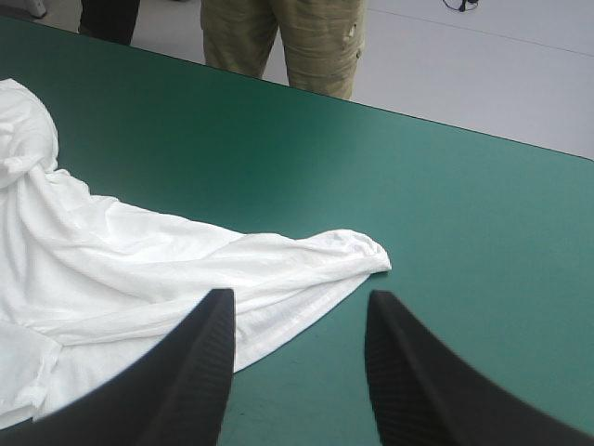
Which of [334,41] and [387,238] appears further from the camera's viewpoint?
[334,41]

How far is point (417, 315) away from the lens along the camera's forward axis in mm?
514

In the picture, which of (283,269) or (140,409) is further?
(283,269)

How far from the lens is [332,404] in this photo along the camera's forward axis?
17.93 inches

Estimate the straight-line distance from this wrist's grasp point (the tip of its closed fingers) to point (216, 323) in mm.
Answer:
31

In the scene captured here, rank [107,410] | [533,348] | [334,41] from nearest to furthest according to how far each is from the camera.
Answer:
[107,410]
[533,348]
[334,41]

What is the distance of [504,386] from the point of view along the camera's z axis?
47.3cm

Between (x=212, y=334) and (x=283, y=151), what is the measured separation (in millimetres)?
571

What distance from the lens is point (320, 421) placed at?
1.464 feet

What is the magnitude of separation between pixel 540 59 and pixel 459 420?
2.325 metres

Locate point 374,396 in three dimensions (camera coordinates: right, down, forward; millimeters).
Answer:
(19, 47, 111)

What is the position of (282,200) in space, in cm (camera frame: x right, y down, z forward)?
(-1.8, -0.1, 60.4)

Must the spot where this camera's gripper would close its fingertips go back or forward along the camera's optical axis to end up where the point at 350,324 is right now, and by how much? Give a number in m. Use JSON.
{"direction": "forward", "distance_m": 0.383}

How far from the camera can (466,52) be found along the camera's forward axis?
6.708ft

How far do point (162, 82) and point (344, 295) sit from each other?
0.454 meters

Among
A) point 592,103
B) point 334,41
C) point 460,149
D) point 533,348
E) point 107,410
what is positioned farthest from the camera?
point 592,103

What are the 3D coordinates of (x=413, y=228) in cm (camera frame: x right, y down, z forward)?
(15.0, 3.4, 58.5)

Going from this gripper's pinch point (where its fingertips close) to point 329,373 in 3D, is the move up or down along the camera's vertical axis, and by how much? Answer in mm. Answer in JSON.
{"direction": "down", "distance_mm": 144}

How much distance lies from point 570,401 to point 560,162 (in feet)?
1.115

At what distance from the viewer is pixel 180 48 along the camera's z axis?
2.120m

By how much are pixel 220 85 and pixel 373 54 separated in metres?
1.439

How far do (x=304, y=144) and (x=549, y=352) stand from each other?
1.298 feet

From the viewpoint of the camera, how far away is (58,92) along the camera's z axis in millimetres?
711

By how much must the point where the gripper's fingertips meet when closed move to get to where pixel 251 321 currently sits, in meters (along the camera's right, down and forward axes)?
(-0.050, 0.098, 0.378)

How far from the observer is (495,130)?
5.769ft

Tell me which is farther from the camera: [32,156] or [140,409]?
[32,156]

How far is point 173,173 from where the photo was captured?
62.4cm
